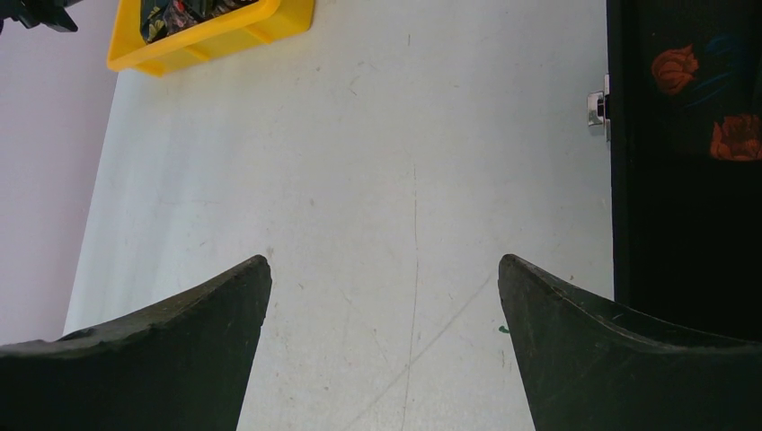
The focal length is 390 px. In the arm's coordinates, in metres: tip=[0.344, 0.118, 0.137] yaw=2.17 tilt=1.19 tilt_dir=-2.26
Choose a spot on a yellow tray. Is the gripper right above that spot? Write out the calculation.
Yellow tray: pixel (270, 20)
Going straight down, the gripper lands at: (499, 278)
Error right in the picture ≈ -0.192 m
Error up in the picture ≈ 0.256 m
Picture right, in the arm's axes = (cos(yaw), sin(yaw)) = (cos(2.17), sin(2.17)) = (-0.564, 0.826)
Picture up, in the arm's axes = (-sin(yaw), cos(yaw)) = (-0.826, -0.564)
Move = error right * picture right + error up * picture up = -0.192 * (-0.564, 0.826) + 0.256 * (-0.826, -0.564) = (-0.103, -0.303) m
Target = tip + move = (0.344, 0.118) + (-0.103, -0.303) = (0.241, -0.185) m
Distance to move = sqrt((-0.103)^2 + (-0.303)^2) = 0.320 m
Lined up (within 0.02 m)? 0.320 >= 0.02, so no
